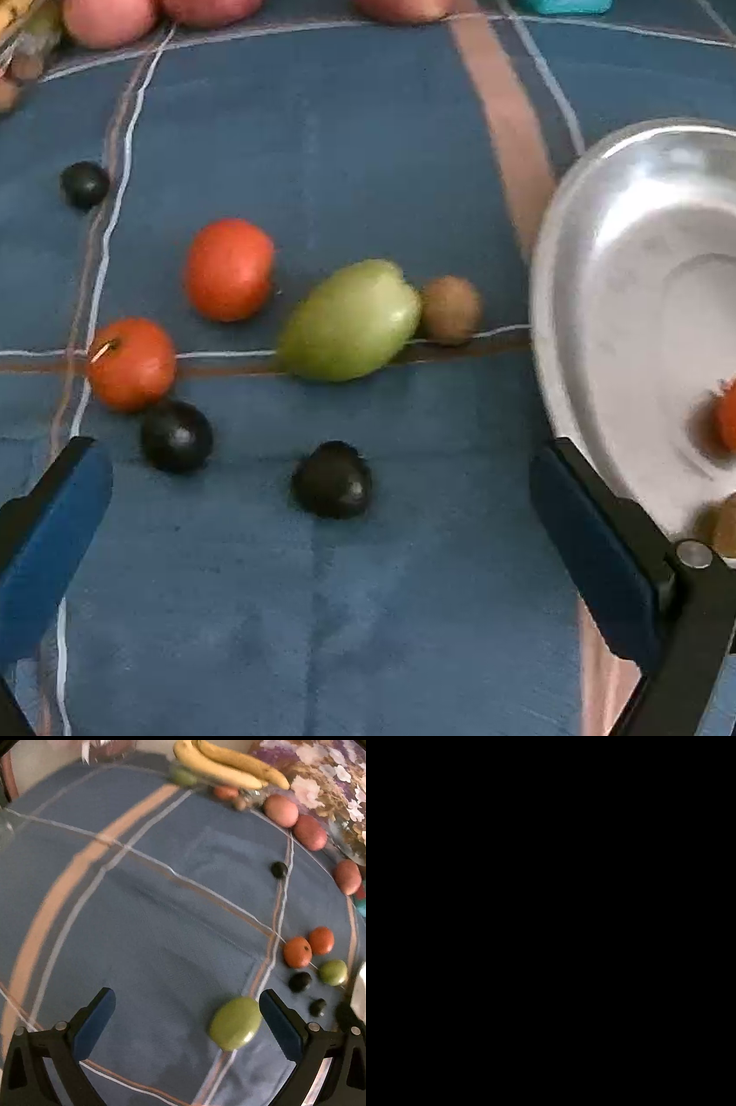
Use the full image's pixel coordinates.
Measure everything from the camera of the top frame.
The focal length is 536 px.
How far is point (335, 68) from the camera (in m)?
0.29
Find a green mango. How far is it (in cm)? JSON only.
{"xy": [351, 330], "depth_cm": 18.0}
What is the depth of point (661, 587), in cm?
5.7
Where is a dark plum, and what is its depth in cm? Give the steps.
Position in the image: (334, 479)
Opposite edges: (290, 480), (372, 480)
Apparent span = 372 − 290 = 82 px
Physical span ≈ 2.7 cm
Depth = focal length × physical span ÷ apparent span = 536 × 2.7 ÷ 82 = 17.6 cm
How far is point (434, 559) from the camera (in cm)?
16.5
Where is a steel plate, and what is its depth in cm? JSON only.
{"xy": [622, 237], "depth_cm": 21.5}
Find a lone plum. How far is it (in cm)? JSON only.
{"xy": [82, 185], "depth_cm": 25.4}
